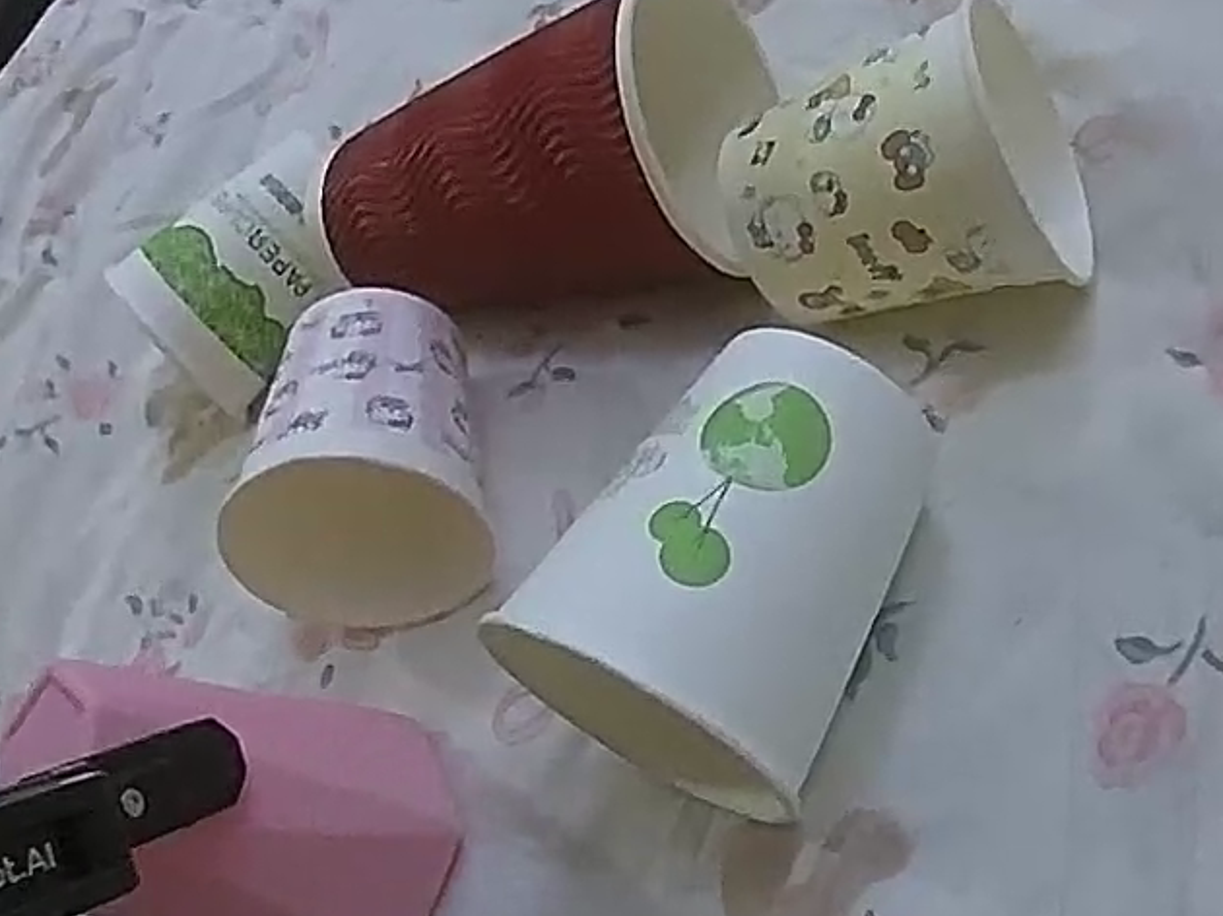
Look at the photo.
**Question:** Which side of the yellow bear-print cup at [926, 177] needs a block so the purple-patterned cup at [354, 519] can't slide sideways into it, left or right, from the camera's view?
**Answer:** Left.

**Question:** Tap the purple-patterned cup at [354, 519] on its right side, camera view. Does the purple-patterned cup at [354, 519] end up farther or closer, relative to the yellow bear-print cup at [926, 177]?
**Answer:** Farther.

